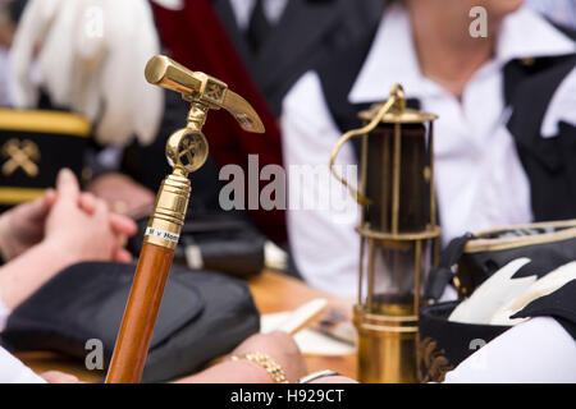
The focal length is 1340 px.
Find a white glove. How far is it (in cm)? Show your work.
Pixel: (493, 294)
Opposite edges: (455, 321), (529, 261)
Span in pixels = √((529 - 455)² + (321 - 261)²) = 95 px
Real span ≈ 10.0 cm
Depth = focal length × real span / span in pixels = 1340 × 10.0 / 95 = 141.1 cm
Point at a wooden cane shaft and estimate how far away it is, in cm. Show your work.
Pixel: (140, 315)
Opposite edges: (120, 382), (159, 246)
Span in pixels = √((159 - 120)² + (382 - 246)²) = 141 px
Real span ≈ 12.3 cm
Depth = focal length × real span / span in pixels = 1340 × 12.3 / 141 = 116.9 cm
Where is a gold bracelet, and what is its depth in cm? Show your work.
Pixel: (265, 364)
Opposite edges: (233, 355), (287, 380)
Span in pixels = √((287 - 233)² + (380 - 355)²) = 60 px
Real span ≈ 6.3 cm
Depth = focal length × real span / span in pixels = 1340 × 6.3 / 60 = 140.7 cm
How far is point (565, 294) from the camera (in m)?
1.22
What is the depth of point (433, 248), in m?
1.57
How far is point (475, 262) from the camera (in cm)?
147.4
